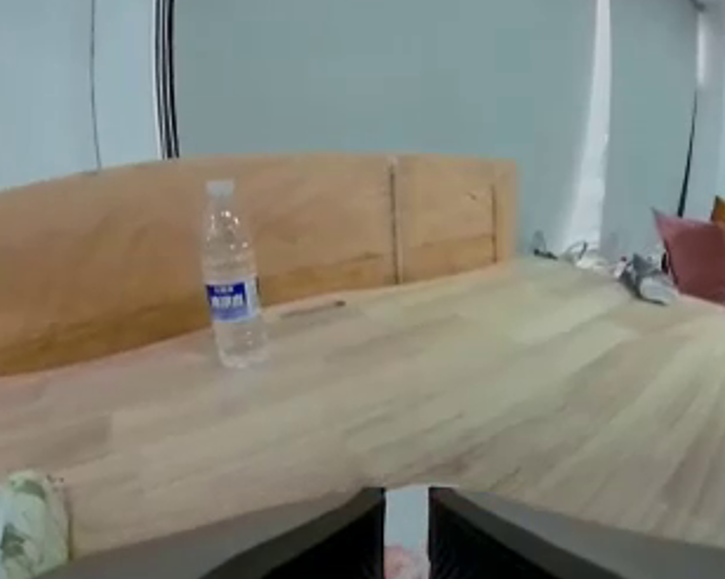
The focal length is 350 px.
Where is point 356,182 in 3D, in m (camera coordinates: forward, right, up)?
(0.713, -0.015, 0.217)

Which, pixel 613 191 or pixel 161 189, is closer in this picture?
pixel 161 189

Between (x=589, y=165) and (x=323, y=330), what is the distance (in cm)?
168.9

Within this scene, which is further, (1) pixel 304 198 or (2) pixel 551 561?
(1) pixel 304 198

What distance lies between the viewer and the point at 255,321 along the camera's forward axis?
45.0 centimetres

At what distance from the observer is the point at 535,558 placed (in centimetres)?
5.7

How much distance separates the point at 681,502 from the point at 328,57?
1.06 meters

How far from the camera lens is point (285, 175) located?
2.109 feet

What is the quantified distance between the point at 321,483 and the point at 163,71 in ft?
2.68

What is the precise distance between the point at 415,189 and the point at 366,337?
412 mm

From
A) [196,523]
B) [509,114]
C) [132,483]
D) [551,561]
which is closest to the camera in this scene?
[551,561]

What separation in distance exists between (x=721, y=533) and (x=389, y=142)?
3.473 ft

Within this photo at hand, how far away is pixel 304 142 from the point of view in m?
0.87

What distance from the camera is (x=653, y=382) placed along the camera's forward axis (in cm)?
33.7

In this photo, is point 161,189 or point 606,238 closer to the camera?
point 161,189

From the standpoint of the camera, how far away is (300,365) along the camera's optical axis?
0.45 metres

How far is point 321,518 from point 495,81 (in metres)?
1.39

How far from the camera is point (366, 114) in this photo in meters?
0.93

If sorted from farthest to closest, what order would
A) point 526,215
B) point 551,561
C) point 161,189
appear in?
point 526,215, point 161,189, point 551,561

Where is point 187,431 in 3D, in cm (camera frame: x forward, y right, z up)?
(33.5, -18.2, -14.1)

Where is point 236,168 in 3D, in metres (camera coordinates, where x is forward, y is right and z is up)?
(0.600, -0.219, 0.209)

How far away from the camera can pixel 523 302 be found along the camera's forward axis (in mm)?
624

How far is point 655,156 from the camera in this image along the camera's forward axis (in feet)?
6.21
